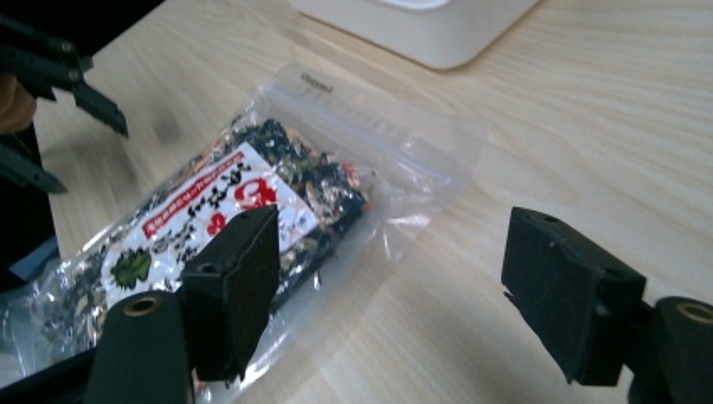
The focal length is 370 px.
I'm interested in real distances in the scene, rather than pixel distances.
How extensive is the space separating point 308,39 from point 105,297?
0.245 m

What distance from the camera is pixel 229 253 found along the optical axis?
0.240ft

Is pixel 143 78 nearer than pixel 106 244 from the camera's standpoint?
No

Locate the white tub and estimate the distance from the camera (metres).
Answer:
(429,26), 0.199 metres

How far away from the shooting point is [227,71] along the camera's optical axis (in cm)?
33.6

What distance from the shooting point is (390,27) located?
0.744 feet

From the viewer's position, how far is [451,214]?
178 millimetres

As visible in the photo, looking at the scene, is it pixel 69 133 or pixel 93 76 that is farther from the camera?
pixel 93 76

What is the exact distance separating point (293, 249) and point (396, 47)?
0.154 metres

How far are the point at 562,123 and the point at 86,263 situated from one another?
0.295 meters

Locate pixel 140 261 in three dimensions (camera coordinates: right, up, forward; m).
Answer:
(-0.127, -0.035, 0.214)

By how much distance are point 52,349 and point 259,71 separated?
0.792 ft

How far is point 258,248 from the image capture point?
0.266 ft

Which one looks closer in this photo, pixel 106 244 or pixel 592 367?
pixel 592 367

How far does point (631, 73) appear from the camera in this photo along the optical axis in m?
0.185

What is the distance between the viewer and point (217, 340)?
67 mm

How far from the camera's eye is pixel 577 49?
0.672 ft

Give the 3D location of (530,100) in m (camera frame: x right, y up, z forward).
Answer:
(0.095, 0.055, 0.197)
